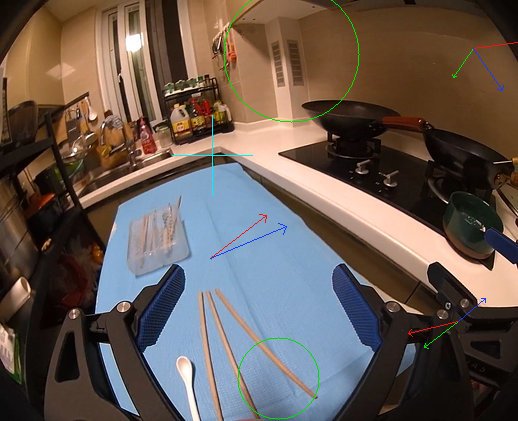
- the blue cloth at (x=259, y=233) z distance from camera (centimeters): 44.0
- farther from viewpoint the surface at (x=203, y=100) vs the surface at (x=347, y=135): surface at (x=203, y=100)
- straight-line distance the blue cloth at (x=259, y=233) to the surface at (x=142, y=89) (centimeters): 150.0
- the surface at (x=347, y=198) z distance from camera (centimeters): 40.8
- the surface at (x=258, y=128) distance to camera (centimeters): 115.0
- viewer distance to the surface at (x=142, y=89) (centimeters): 112.2
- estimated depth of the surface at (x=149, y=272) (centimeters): 37.4
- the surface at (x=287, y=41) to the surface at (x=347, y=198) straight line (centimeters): 101.4
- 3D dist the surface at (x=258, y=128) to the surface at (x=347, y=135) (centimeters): 71.7
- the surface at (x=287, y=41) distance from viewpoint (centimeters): 81.8
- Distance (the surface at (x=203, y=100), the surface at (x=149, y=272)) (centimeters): 125.1
